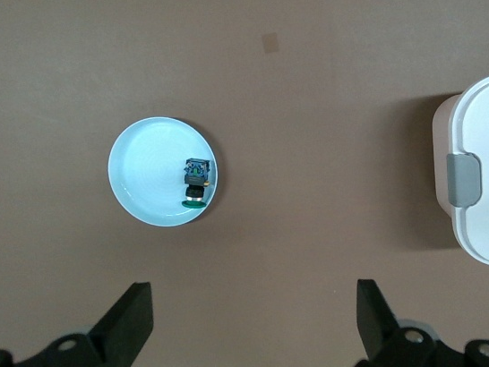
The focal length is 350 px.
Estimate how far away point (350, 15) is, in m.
0.534
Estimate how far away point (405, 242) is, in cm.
58.0
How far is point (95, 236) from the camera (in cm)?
61.5
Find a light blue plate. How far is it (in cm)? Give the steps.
Pixel: (149, 156)
Edges: (163, 117), (163, 226)
Span in the image = 226 - 117 = 109 px
Real span: about 18.3 cm
Depth = focal length * real span / span in the image = 350 * 18.3 / 109 = 58.8 cm
